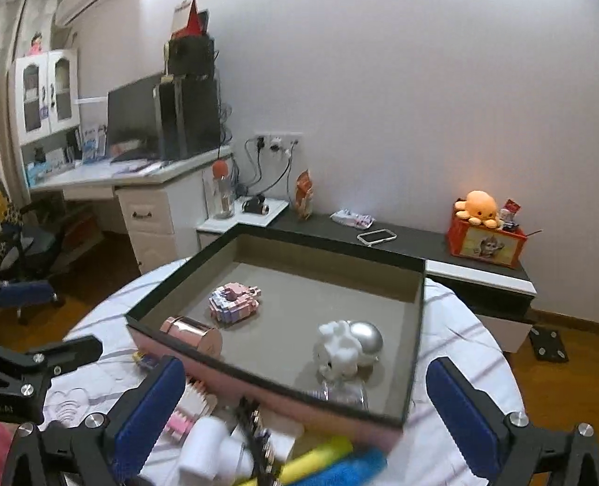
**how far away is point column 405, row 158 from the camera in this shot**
Roughly 119.8 cm from the viewpoint.

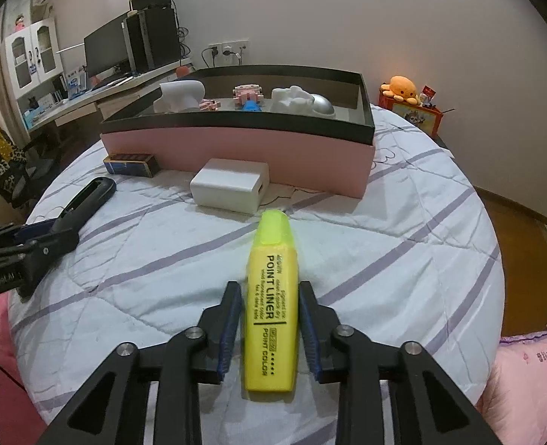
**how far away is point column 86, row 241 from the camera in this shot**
Roughly 14.7 cm from the viewpoint.

